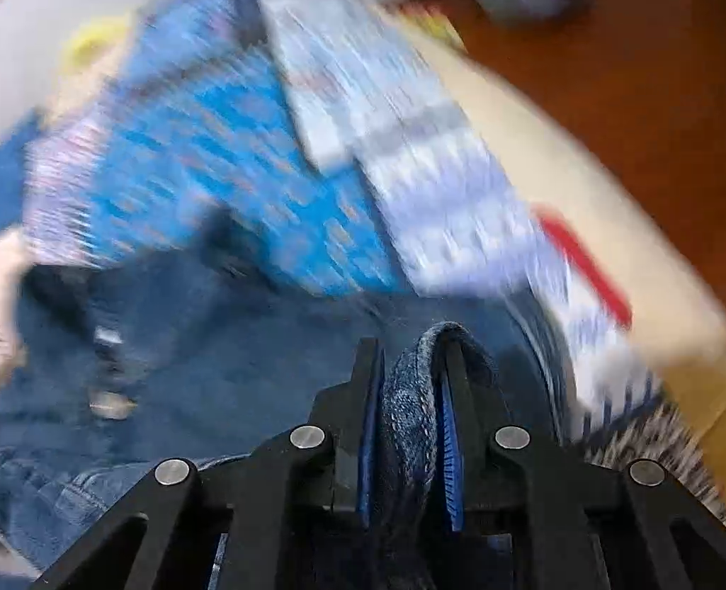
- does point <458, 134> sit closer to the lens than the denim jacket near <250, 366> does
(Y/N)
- N.
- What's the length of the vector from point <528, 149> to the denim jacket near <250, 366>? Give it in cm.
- 22.6 cm.
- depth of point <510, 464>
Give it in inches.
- 2.8 in.
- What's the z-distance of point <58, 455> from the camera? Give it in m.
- 0.195 m.
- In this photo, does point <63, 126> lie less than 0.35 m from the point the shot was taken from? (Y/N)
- N.
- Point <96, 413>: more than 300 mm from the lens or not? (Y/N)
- N.
